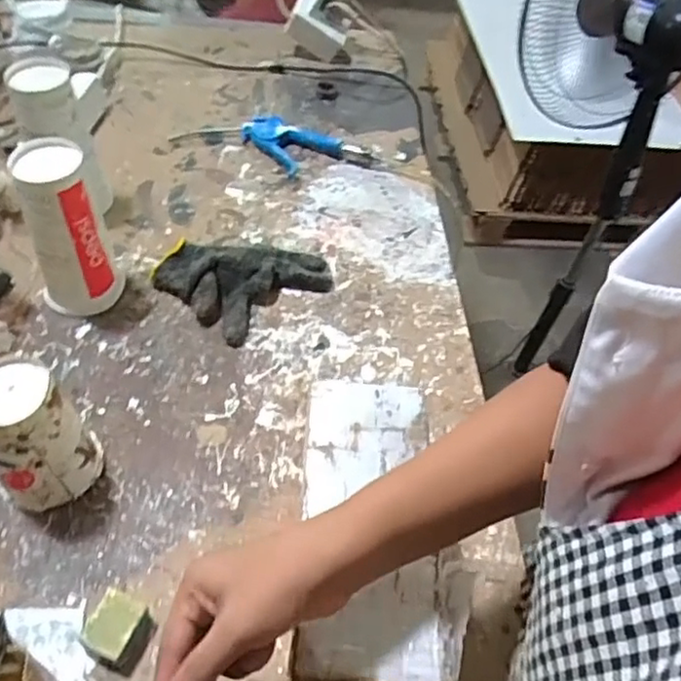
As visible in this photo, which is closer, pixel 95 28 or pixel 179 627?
pixel 179 627

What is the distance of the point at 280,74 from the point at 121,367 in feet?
1.93

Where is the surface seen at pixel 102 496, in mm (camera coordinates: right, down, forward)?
(-207, 135, 566)

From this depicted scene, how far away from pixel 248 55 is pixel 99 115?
277 mm

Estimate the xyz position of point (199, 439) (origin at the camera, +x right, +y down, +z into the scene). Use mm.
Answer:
(-131, 92, 603)

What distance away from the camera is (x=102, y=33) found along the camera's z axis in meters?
1.06

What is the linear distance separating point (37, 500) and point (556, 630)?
43.0 cm

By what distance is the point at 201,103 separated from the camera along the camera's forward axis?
3.165 ft

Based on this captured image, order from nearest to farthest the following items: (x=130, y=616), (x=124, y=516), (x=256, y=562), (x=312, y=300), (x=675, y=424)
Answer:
(x=675, y=424)
(x=256, y=562)
(x=130, y=616)
(x=124, y=516)
(x=312, y=300)

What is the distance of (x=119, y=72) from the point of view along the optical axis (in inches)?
39.33

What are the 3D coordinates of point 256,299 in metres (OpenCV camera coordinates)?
(-0.092, -0.045, 0.706)

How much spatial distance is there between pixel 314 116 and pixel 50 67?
0.38m

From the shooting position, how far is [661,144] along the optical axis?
1.74 meters

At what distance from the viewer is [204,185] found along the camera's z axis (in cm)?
83.8

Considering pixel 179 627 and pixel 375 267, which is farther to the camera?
pixel 375 267

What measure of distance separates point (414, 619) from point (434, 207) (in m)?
0.53

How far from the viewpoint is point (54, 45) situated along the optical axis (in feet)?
3.27

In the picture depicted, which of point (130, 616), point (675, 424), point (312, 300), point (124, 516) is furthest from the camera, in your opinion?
point (312, 300)

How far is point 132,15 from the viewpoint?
1.12 m

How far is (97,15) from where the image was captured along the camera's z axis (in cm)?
107.8

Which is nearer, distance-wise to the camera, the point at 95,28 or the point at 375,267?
the point at 375,267

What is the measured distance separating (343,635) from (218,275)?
40.4cm

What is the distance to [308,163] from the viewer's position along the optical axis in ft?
2.84
